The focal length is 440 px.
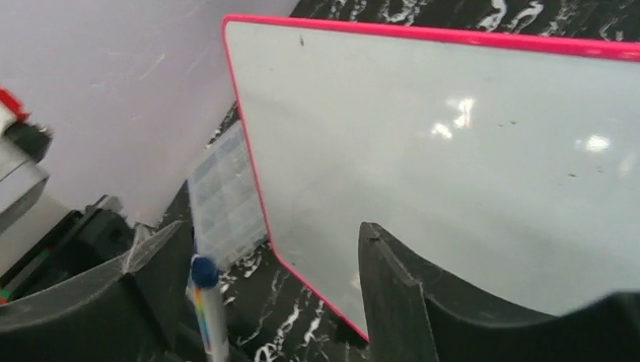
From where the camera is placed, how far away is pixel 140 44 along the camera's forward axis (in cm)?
70.3

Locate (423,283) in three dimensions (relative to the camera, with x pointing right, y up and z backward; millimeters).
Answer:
(20, -20, -89)

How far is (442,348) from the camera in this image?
0.212 feet

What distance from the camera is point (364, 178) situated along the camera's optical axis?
0.314m

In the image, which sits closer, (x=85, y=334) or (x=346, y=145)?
(x=85, y=334)

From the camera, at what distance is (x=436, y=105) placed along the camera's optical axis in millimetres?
232

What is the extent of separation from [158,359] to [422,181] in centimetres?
19.4

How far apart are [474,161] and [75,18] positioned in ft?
2.108

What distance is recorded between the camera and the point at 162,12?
0.707 meters

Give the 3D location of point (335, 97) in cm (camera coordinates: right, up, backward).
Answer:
(1.0, 5.7, -30.3)

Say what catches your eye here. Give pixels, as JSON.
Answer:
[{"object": "marker", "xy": [212, 321]}]

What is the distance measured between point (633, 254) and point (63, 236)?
0.834 feet

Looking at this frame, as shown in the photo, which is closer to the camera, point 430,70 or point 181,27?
point 430,70

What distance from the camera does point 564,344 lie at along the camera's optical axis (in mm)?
42

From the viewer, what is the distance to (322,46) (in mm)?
294

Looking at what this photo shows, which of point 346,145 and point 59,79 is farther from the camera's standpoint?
point 59,79

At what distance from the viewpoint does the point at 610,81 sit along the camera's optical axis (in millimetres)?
163

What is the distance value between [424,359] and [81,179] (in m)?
0.776
